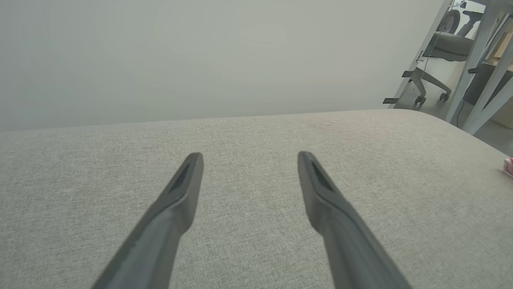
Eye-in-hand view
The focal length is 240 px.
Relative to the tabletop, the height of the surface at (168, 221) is 4.2 in.
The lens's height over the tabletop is 6.6 in.
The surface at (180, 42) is 2.1 in above the tabletop.
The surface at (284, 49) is 2.1 in above the tabletop.
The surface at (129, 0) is 4.7 in above the tabletop.
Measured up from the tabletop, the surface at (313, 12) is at 5.4 in.
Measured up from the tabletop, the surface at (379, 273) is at 4.6 in.
